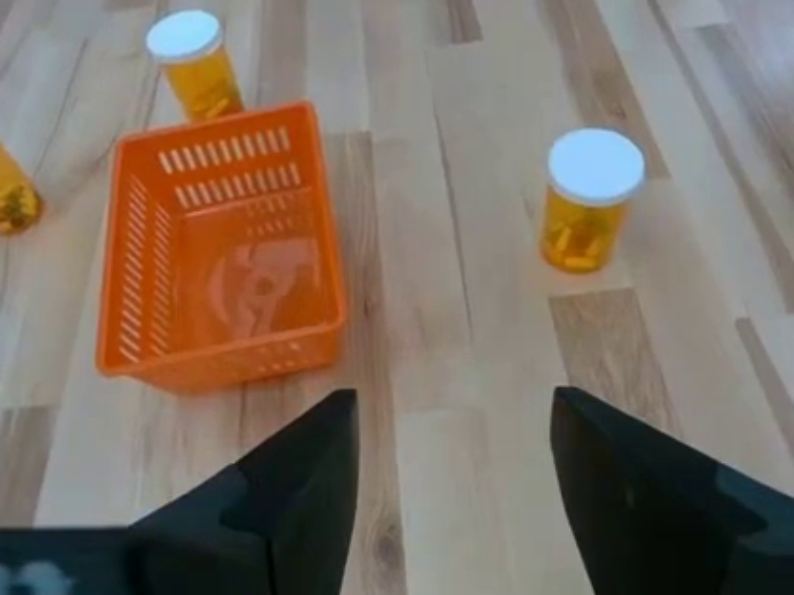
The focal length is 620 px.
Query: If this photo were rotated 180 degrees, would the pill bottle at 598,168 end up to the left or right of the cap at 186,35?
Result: Left
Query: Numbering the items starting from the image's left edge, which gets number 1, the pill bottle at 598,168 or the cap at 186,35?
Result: The cap
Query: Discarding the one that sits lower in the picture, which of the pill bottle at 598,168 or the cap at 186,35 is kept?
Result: The cap
